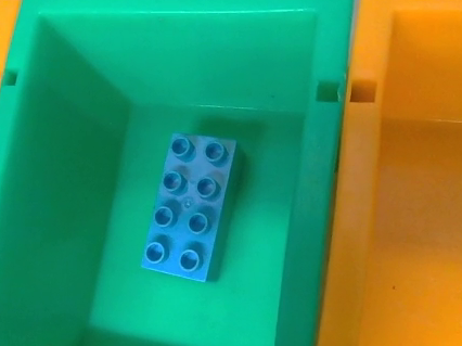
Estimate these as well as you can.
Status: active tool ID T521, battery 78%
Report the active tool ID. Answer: T521
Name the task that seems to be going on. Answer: Sorting or picking toy bricks from bins
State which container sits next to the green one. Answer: An orange container is next to the green one, on its right.
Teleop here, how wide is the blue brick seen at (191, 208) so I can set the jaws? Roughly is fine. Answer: 3 centimetres
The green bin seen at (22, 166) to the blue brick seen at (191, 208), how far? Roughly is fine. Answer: 7 centimetres
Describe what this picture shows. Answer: A blue toy brick with eight studs lies at the bottom of a green bin, with an orange bin beside it.
